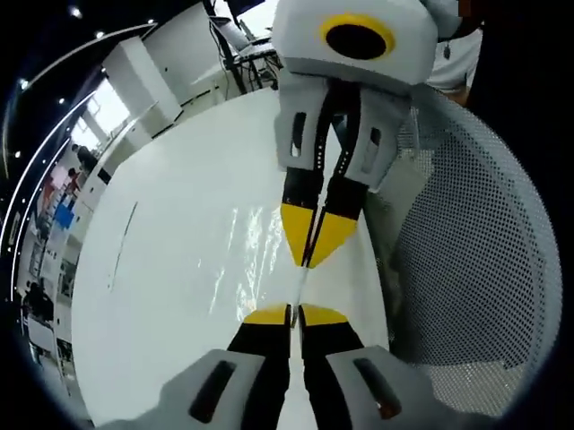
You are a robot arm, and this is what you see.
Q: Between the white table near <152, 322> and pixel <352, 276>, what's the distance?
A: 34.4cm
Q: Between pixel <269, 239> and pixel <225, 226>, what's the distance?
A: 8.6cm
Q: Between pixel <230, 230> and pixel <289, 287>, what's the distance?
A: 13.3cm
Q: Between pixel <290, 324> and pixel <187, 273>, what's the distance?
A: 25.1cm
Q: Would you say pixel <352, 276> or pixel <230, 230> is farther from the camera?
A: pixel <230, 230>
